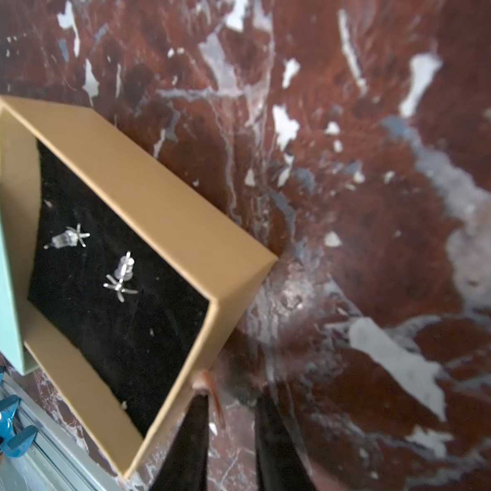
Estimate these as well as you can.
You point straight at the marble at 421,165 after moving 0.039 m right and 0.076 m up.
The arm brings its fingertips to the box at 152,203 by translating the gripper 0.022 m left, 0.064 m up and 0.011 m forward.
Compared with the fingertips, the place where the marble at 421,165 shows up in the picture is higher.
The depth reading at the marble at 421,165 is 0.057 m.
